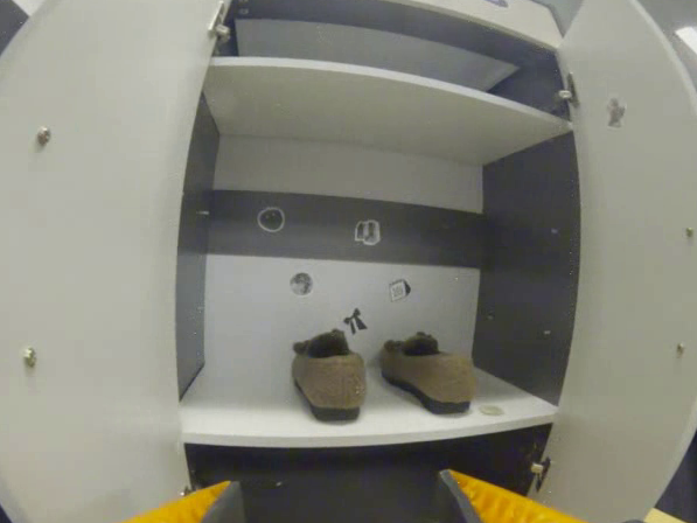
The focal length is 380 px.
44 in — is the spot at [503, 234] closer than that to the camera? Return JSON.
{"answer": true}

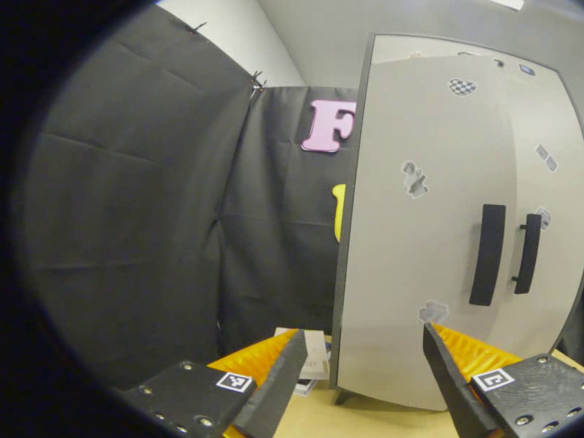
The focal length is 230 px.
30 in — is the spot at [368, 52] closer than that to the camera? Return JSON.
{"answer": true}

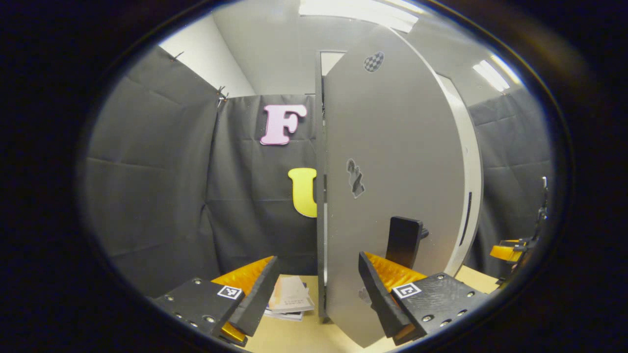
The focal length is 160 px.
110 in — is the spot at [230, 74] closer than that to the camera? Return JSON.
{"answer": true}

